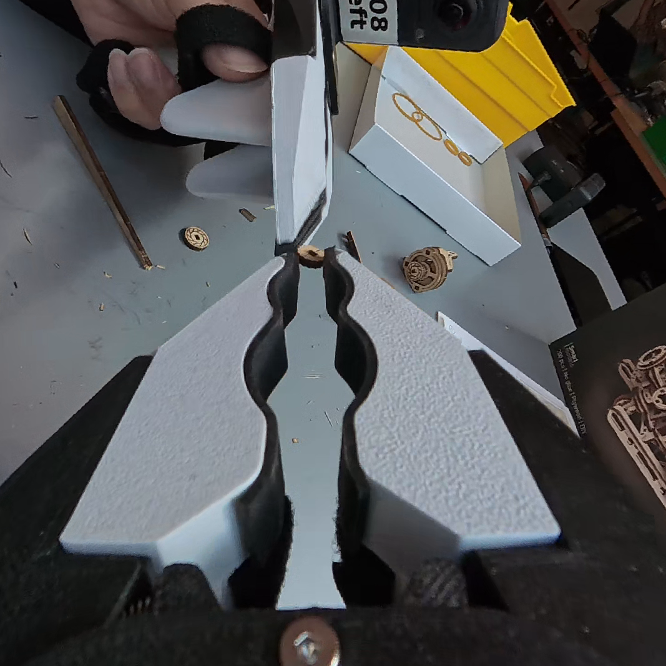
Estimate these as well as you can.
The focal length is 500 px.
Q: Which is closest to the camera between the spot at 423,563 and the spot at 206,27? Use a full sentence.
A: Of the spot at 423,563 and the spot at 206,27, the camera is closer to the spot at 423,563.
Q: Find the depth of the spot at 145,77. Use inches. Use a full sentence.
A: The image puts the spot at 145,77 at a depth of 8.0 inches.
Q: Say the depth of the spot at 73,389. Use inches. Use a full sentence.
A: The spot at 73,389 appears at a camera distance of 7.1 inches.
